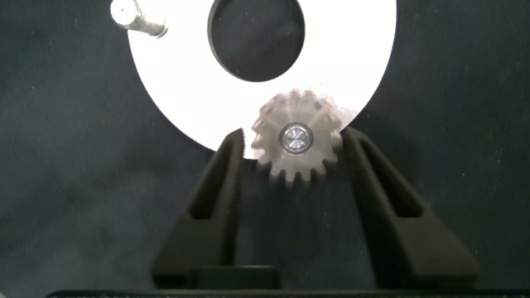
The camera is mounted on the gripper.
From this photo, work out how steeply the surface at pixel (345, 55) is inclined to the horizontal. Approximately 2°.
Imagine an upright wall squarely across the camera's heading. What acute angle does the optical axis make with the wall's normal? Approximately 72°.
